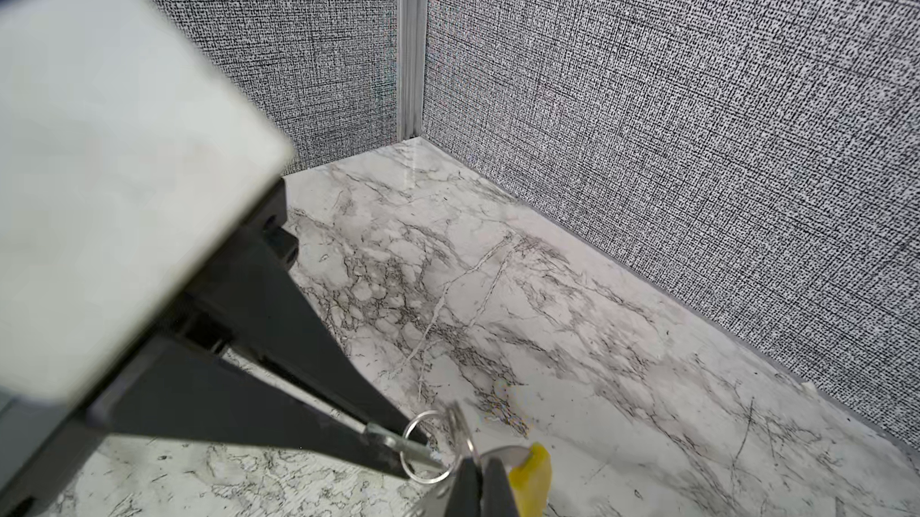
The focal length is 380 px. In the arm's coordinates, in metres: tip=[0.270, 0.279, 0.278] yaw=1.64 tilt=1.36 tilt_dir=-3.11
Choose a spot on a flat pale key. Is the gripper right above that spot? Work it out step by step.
Flat pale key: pixel (380, 438)
Spot straight below the gripper: below the picture
Gap right in the picture ~ -0.028 m
Gap up in the picture ~ 0.016 m
Picture right, in the arm's axes = (cos(yaw), sin(yaw)) = (cos(1.64), sin(1.64)) = (-0.069, 0.998)
Picture up, in the arm's axes = (-sin(yaw), cos(yaw)) = (-0.998, -0.069)
Move = gap right * picture right + gap up * picture up = -0.028 * (-0.069, 0.998) + 0.016 * (-0.998, -0.069) = (-0.014, -0.029) m
New position = tip + move = (0.270, 0.279) + (-0.014, -0.029) = (0.256, 0.250) m
Length of the move = sqrt((-0.014)**2 + (-0.029)**2) = 0.032 m
Lined up (within 0.02 m)? 0.032 >= 0.02, so no
